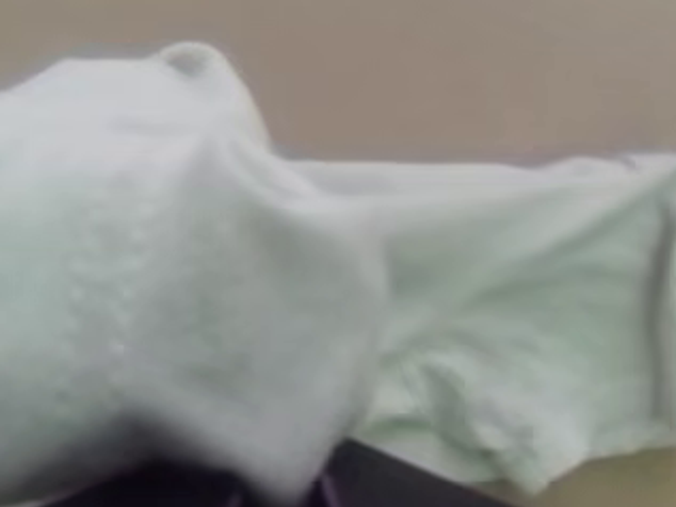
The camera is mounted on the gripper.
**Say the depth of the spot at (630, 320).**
about 14.0 inches

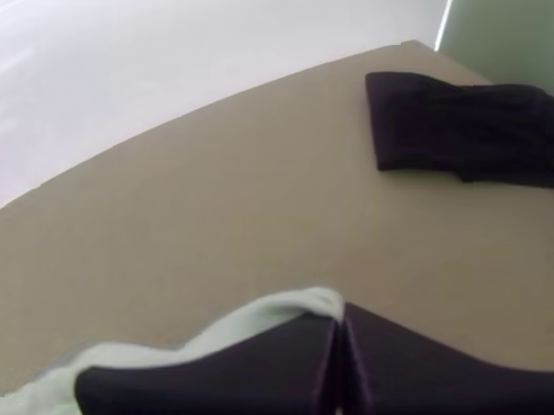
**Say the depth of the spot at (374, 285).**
about 13.6 inches

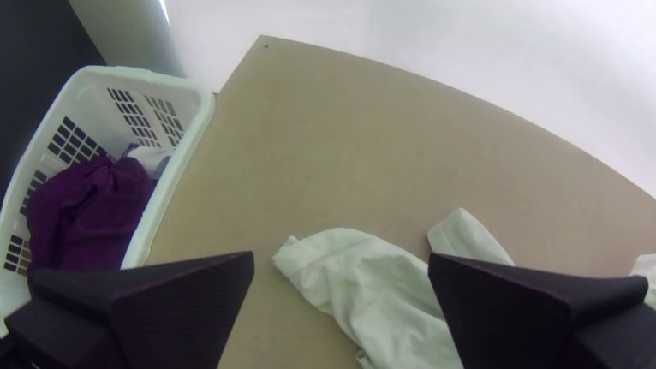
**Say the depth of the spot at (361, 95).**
about 15.2 inches

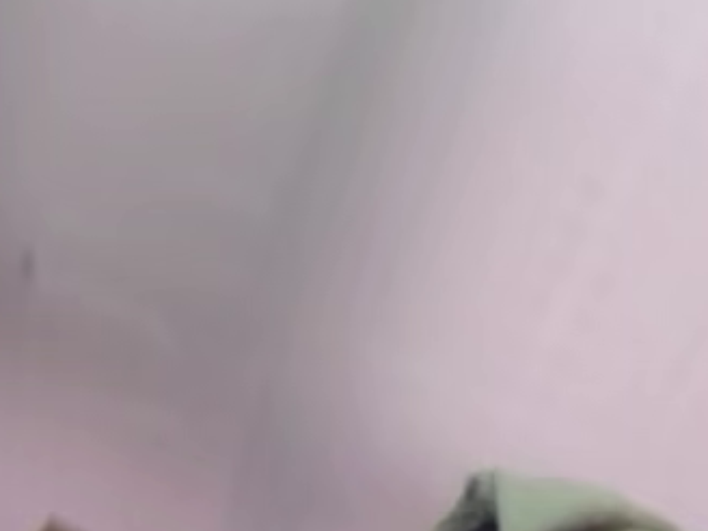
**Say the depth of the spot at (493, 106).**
about 23.7 inches

